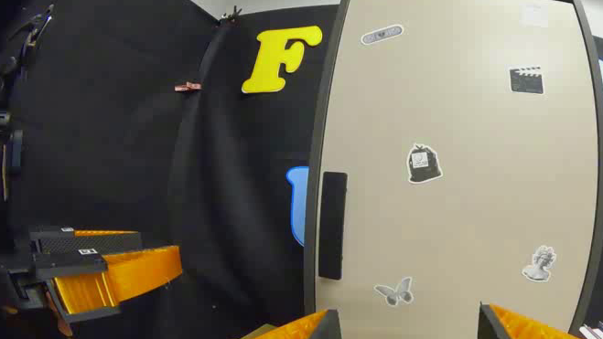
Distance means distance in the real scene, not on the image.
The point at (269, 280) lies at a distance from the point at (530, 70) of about 97.7 centimeters.
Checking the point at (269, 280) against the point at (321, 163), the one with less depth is the point at (321, 163).
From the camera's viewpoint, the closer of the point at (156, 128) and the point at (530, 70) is the point at (530, 70).
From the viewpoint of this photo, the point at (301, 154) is 91.2 centimeters away.
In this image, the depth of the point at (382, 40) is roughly 36.9 centimeters.
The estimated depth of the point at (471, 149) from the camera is 29.1 centimeters.
